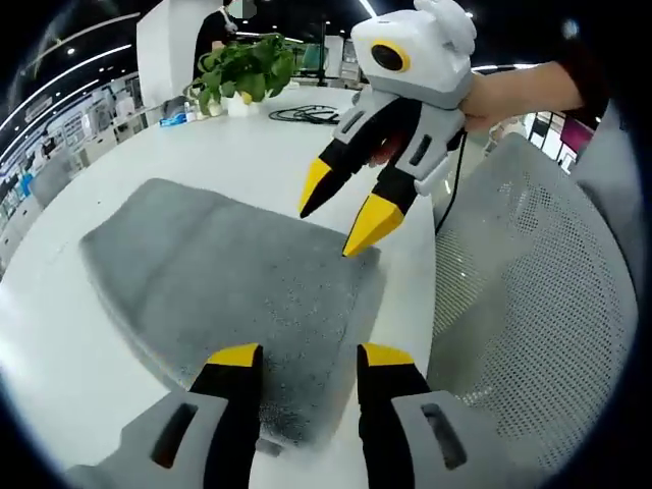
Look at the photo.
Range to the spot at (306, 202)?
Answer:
Around 17 cm
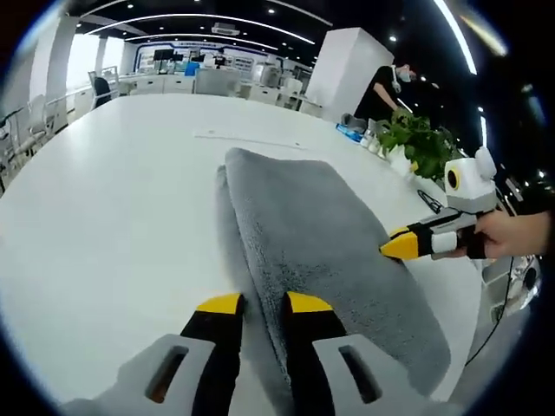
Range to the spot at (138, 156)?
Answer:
Around 21 cm
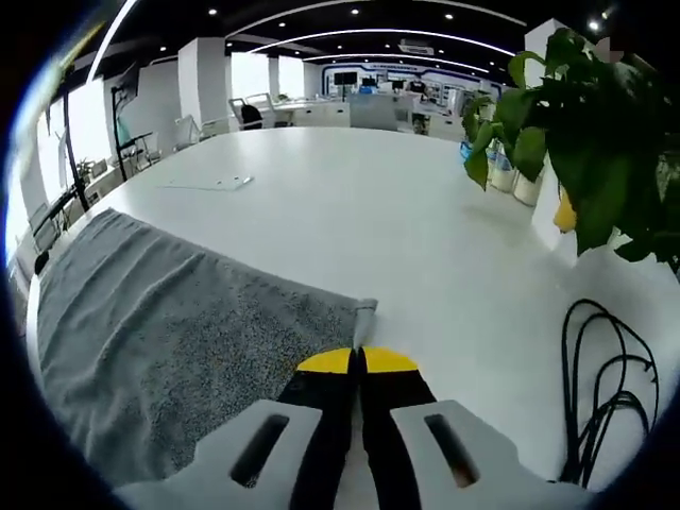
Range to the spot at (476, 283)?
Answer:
Around 17 cm
